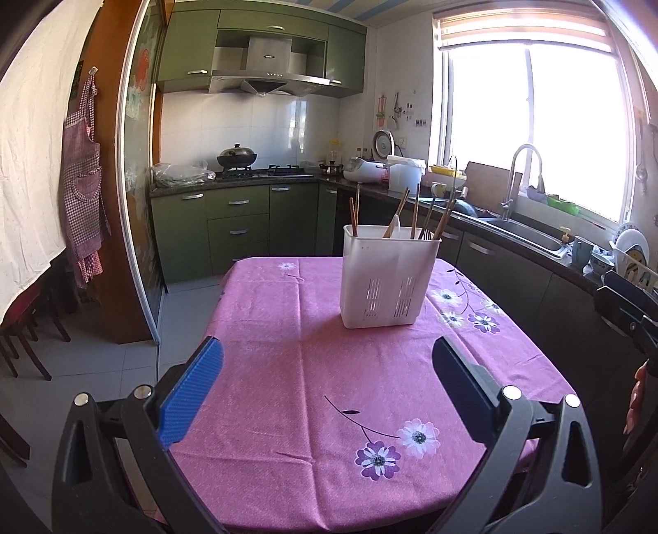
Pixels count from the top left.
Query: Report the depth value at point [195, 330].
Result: 138.5 cm
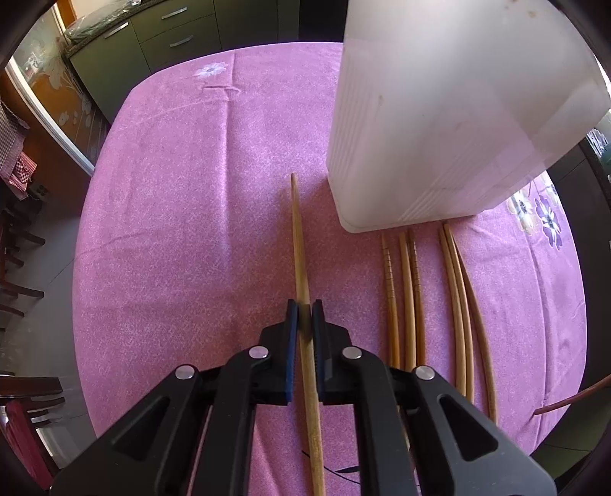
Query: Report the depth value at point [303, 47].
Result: 22.8 cm
